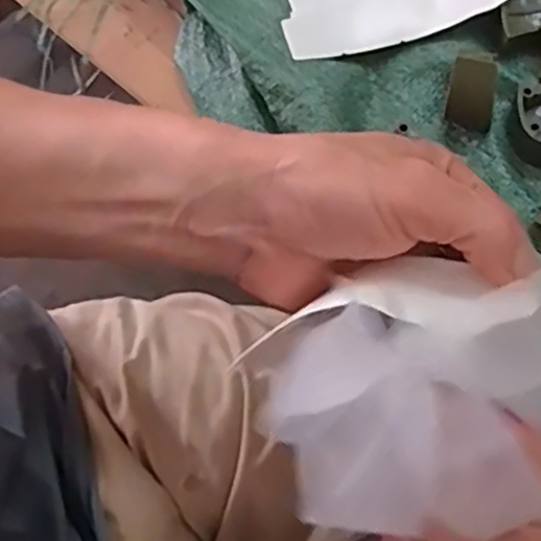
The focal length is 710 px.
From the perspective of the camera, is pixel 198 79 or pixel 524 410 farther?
pixel 198 79

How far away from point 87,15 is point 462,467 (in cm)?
35.3

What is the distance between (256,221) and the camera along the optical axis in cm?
27.0

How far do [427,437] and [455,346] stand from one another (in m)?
0.031

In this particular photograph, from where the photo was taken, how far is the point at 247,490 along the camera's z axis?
429 mm

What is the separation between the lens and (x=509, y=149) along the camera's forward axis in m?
0.380

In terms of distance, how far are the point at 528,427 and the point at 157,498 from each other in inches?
9.79

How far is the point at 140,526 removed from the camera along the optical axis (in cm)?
41.4

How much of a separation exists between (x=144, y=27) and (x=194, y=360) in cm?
20.8

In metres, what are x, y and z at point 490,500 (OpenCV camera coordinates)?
(0.075, 0.077, 0.247)

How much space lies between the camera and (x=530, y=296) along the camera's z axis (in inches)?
9.86

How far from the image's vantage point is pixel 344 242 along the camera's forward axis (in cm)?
26.3

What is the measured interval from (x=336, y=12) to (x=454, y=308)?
0.727 ft

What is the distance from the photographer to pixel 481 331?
0.245m

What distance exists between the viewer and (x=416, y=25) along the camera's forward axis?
0.392 metres

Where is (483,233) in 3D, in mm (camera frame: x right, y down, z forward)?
(77, -13, 248)

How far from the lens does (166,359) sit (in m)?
0.462

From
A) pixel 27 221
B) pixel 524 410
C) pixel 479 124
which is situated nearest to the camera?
pixel 524 410

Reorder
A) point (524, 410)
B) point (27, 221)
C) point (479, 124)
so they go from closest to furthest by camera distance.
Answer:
1. point (524, 410)
2. point (27, 221)
3. point (479, 124)

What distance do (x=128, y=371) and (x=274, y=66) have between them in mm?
206

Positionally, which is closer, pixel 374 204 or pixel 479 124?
pixel 374 204

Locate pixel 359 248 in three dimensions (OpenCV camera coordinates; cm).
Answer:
(3.4, -0.9, 26.3)

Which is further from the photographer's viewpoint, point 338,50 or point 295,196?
point 338,50
